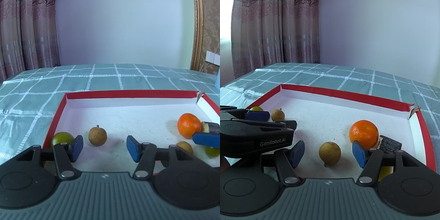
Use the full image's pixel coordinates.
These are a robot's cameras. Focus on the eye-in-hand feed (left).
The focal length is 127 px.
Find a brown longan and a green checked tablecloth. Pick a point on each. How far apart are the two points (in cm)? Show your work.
Brown longan: at (98, 136), depth ≈ 16.1 cm
Green checked tablecloth: at (23, 95), depth ≈ 30.9 cm
Difference in the image plane ≈ 23.6 cm
Depth difference = 30.9 - 16.1 = 14.8 cm
Straight-line distance = sqrt(difference in the image plane^2 + depth difference^2) = sqrt(23.6^2 + 14.8^2) = 27.9 cm
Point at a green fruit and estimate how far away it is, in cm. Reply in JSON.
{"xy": [62, 138], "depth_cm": 14.4}
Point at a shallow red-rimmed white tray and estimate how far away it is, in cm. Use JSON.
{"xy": [57, 116], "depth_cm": 18.8}
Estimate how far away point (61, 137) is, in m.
0.144
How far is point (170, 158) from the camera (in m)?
0.070
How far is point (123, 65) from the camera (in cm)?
53.0
